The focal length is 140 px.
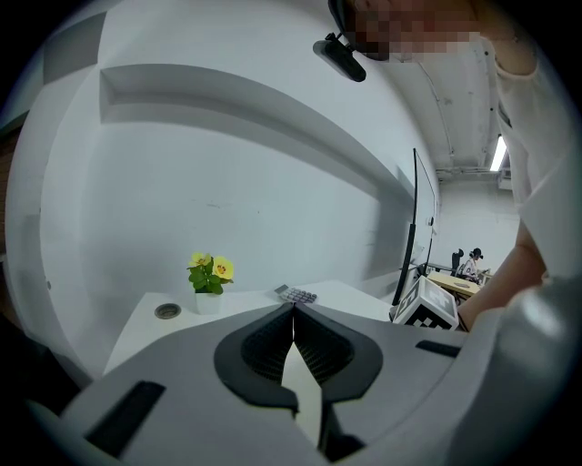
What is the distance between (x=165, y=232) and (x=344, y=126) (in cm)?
87.1

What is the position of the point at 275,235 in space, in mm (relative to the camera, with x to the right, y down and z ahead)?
(-68, 11, 604)

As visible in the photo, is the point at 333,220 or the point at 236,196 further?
the point at 333,220

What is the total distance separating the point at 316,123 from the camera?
549 millimetres

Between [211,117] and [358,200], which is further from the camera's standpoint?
[358,200]

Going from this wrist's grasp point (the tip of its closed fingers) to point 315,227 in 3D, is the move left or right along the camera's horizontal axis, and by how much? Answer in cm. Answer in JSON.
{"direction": "right", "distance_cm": 11.7}

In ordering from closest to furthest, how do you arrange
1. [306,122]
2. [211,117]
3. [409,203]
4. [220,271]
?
[220,271] < [211,117] < [306,122] < [409,203]

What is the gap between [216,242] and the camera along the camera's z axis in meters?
0.484

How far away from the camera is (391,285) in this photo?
5.127 feet

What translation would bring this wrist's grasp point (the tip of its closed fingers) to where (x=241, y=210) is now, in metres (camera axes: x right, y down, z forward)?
(-0.202, -0.140, 0.403)

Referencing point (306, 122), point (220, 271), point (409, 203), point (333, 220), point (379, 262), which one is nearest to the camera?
point (220, 271)

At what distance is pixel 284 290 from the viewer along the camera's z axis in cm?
43.0

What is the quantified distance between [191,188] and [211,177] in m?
0.083

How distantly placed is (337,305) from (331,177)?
0.631 m

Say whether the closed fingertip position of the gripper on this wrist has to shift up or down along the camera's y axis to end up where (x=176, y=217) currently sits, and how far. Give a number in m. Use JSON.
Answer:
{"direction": "up", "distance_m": 0.109}

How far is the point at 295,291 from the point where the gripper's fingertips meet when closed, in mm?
341

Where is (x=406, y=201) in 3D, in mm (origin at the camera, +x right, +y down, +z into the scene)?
(1396, -380, 1359)

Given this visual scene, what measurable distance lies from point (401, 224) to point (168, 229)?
6.563 feet

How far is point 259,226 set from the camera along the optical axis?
0.560 m

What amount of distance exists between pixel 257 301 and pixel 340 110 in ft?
2.728

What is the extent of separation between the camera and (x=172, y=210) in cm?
38.7

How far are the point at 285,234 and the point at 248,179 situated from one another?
0.932 ft

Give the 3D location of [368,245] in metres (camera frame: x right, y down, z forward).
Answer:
(0.629, 0.102, 1.023)

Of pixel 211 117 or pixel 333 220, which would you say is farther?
pixel 333 220

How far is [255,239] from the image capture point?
560 millimetres

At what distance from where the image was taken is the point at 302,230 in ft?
2.205

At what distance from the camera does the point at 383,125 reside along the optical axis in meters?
0.677
